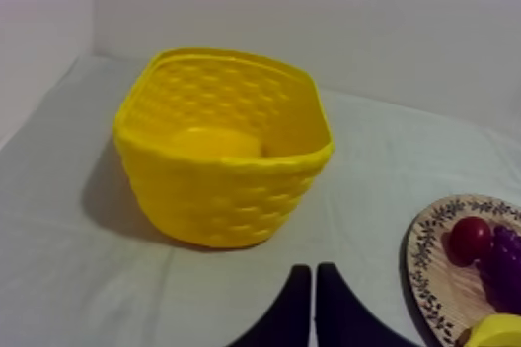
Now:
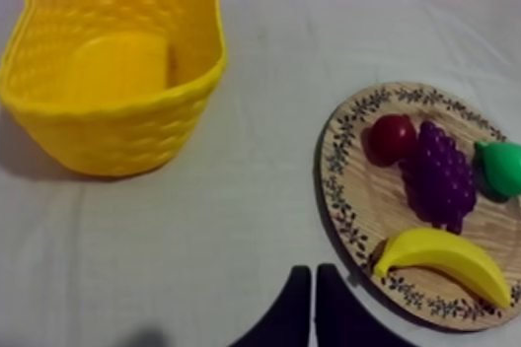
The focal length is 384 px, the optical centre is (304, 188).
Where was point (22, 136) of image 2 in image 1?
[113, 196]
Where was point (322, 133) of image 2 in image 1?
[406, 234]
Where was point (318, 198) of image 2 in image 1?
[404, 290]
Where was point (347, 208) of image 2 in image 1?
[433, 298]
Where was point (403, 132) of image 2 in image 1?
[480, 232]
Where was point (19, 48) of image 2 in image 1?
[133, 106]
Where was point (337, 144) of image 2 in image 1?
[421, 244]
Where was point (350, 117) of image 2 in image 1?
[431, 222]
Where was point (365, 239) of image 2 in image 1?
[451, 326]
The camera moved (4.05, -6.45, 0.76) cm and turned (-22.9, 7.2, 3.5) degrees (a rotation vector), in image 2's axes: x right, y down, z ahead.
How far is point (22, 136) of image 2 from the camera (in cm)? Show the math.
Match in image 1: (113, 196)
Lens distortion: too large to triangulate
Estimated depth ≈ 31.3 cm
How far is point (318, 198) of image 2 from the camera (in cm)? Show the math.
Match in image 1: (404, 290)
Lens distortion: too large to triangulate
Estimated depth ≈ 37.7 cm
